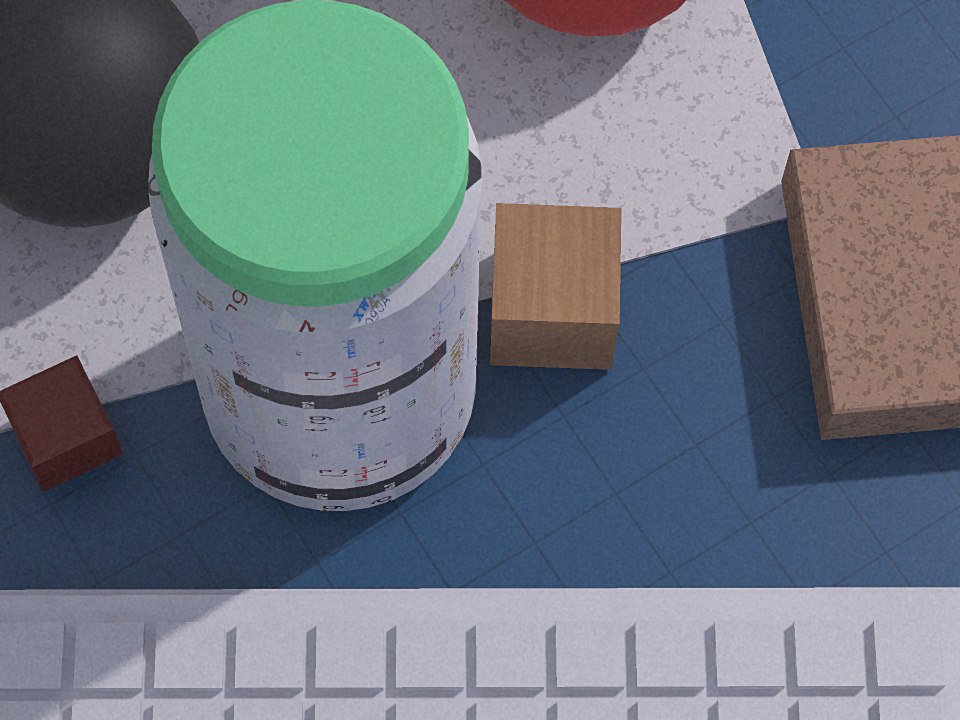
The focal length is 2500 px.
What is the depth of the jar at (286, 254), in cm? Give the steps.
True size ≈ 6.7 cm
Edges: (161, 251), (478, 259)
Size in pixels = √((478 − 161)² + (259 − 251)²) = 317 px
Distance = focal length × true size ÷ size in pixels = 2500 × 6.7 ÷ 317 = 52.8 cm
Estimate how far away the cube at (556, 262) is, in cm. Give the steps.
True size ≈ 4.3 cm
Edges: (553, 367), (559, 205)
Size in pixels = √((559 − 553)² + (367 − 205)²) = 162 px
Distance = focal length × true size ÷ size in pixels = 2500 × 4.3 ÷ 162 = 66.4 cm
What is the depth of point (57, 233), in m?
0.648
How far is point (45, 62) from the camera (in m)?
0.592
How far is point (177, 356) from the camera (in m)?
0.636
